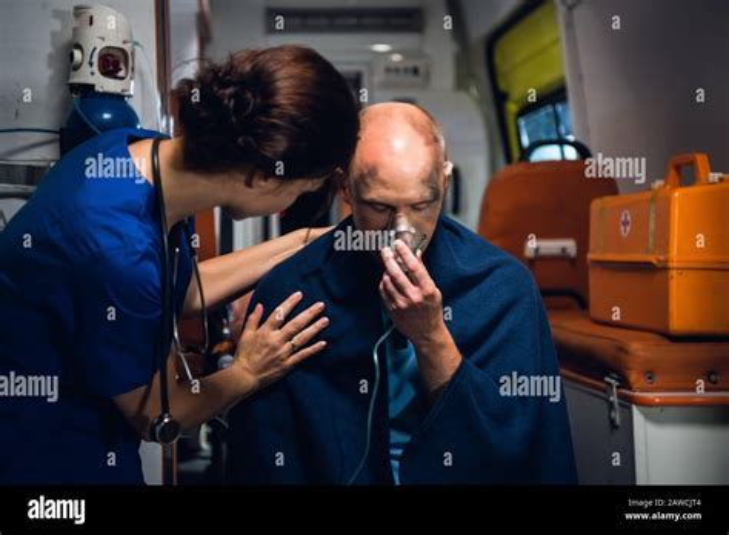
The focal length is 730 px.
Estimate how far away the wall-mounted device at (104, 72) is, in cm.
140.0
